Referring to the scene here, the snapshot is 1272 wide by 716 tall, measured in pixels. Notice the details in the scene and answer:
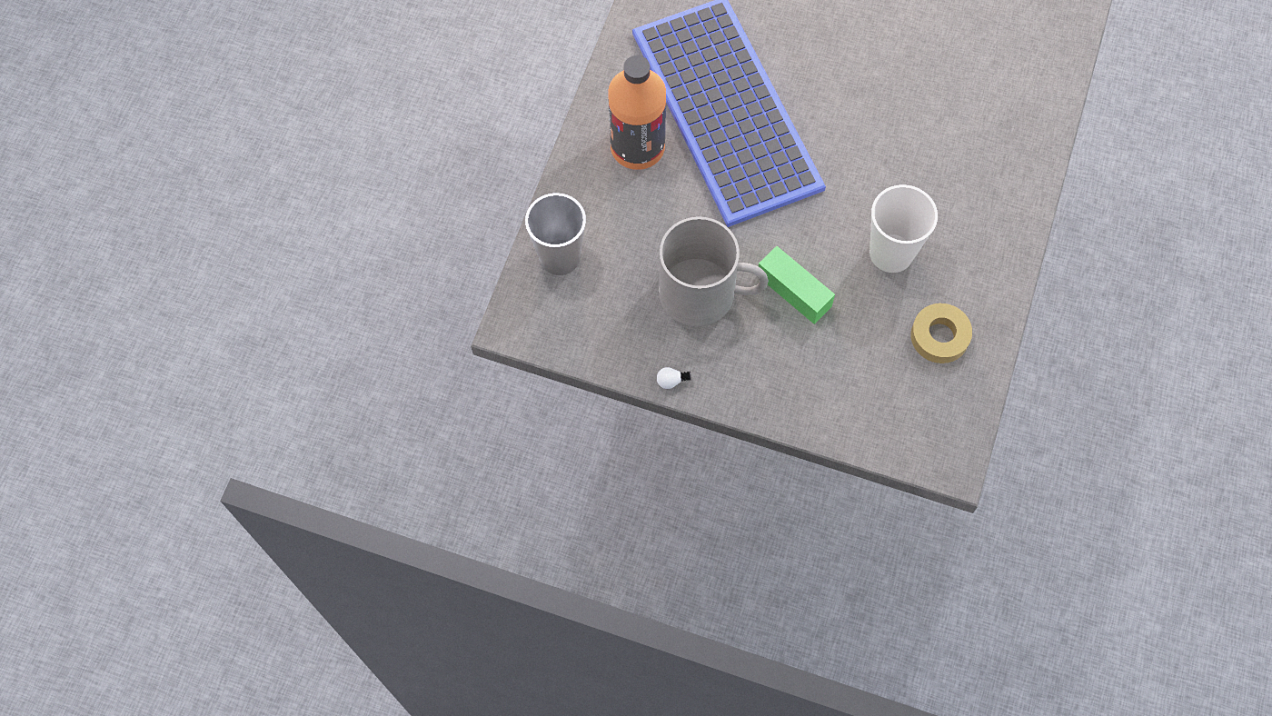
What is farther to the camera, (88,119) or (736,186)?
(88,119)

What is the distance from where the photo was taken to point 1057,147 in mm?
1878

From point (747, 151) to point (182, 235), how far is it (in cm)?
111.1

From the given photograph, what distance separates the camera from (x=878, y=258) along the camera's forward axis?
70.55 inches

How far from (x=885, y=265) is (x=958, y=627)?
2.351ft

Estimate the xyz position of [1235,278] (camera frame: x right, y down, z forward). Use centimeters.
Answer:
(97.9, -13.0, 247.9)

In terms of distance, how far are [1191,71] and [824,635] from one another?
1196mm

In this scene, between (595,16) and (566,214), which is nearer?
(566,214)

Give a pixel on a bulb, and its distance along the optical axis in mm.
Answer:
[671,377], 1740 mm

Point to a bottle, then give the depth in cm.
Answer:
(637, 114), 175.5 cm

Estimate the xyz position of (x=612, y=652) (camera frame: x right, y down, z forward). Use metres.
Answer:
(-0.019, 0.236, 1.212)

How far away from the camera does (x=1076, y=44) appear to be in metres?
1.934

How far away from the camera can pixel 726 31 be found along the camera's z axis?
75.81 inches

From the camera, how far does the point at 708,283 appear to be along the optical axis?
1806mm

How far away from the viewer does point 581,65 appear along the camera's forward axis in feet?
8.670

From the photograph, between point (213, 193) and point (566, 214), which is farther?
point (213, 193)

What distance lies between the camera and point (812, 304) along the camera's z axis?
5.778ft

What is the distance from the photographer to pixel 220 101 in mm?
2620

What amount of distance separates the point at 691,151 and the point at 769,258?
18.4cm
